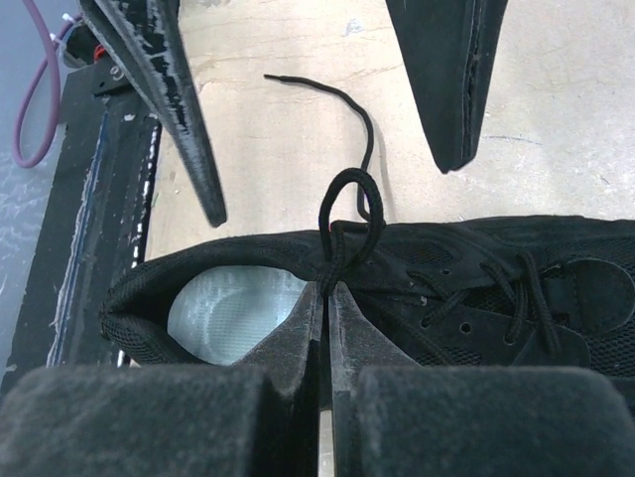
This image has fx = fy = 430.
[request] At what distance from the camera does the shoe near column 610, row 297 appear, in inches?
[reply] roughly 6.0 inches
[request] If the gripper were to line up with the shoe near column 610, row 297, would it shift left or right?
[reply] right
